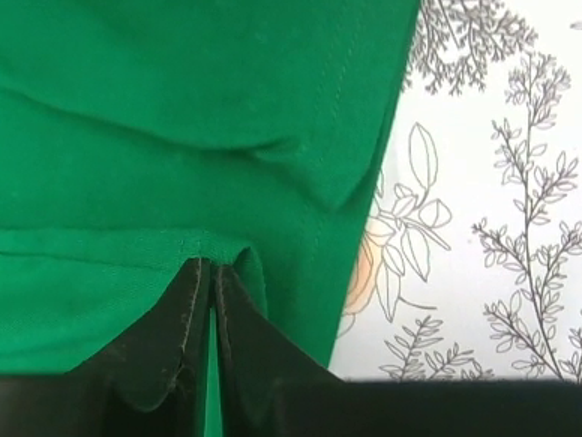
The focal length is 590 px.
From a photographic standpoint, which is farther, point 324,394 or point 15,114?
point 15,114

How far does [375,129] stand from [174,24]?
0.074 m

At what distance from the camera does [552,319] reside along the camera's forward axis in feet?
0.639

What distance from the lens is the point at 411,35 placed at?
0.621ft

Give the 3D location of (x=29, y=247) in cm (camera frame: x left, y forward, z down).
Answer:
(9.3, 19.9, 1.0)

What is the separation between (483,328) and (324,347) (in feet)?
0.166

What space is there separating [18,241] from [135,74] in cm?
7.2

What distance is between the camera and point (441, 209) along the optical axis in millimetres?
195

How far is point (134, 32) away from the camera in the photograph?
191mm

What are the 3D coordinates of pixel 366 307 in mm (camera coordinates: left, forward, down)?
(-24, 199, 29)

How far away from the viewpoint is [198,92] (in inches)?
7.51

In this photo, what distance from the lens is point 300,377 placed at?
80 millimetres

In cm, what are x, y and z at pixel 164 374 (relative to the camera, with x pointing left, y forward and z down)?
(1.7, 7.8, 2.1)

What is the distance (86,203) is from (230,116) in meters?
0.060

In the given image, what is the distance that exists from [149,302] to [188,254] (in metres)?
0.021

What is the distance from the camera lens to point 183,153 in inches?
7.78

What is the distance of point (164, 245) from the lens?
0.197 metres

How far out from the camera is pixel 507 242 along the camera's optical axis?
0.194 metres

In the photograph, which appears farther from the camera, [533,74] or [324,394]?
[533,74]

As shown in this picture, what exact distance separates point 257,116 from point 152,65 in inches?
1.54
